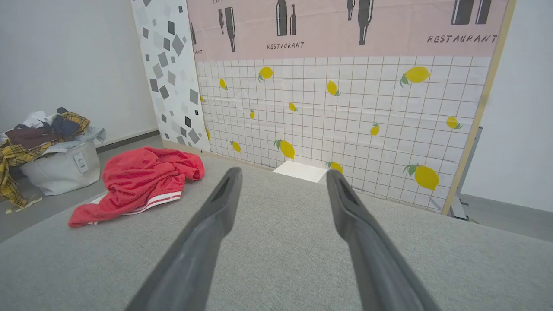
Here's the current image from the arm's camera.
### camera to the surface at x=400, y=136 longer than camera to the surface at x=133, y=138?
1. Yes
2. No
2. No

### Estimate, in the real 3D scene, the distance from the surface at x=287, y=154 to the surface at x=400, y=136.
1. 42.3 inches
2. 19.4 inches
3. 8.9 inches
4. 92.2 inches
2. 19.4 inches

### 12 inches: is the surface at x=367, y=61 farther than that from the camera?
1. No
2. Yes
2. Yes

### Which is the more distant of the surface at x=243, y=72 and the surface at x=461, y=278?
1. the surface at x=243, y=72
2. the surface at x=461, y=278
1. the surface at x=243, y=72

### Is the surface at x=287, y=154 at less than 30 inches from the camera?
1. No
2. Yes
1. No

